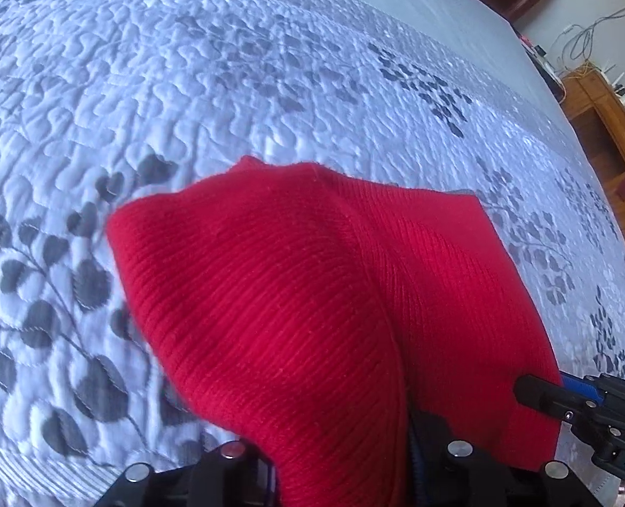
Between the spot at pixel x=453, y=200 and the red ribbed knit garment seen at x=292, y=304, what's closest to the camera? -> the red ribbed knit garment seen at x=292, y=304
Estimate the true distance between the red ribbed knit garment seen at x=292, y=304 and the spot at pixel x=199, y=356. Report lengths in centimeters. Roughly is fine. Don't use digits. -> three centimetres
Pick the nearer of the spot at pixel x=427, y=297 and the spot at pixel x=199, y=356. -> the spot at pixel x=199, y=356
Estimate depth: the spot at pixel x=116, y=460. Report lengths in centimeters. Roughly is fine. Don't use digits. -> ten centimetres
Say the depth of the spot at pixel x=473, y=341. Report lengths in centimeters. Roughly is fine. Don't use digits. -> fourteen centimetres
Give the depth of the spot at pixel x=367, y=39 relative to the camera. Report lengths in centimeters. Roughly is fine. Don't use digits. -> thirty-nine centimetres
